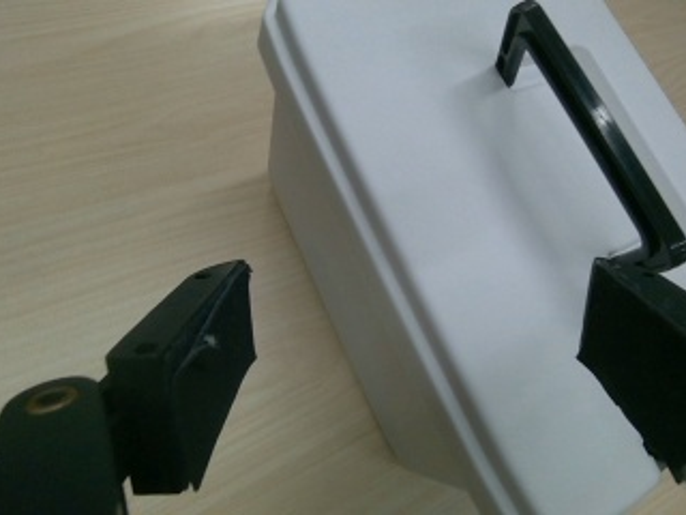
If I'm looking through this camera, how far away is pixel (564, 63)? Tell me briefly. In this image, the depth of pixel (564, 63) is roughly 0.153 m.
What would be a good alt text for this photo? A robot gripper's dark fingers near a pale lidded box with a black handle on a light wood-grain surface.
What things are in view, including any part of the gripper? Lidded box with a handle, wooden surface, gripper fingers
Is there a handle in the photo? Yes, there is a handle in the photo.
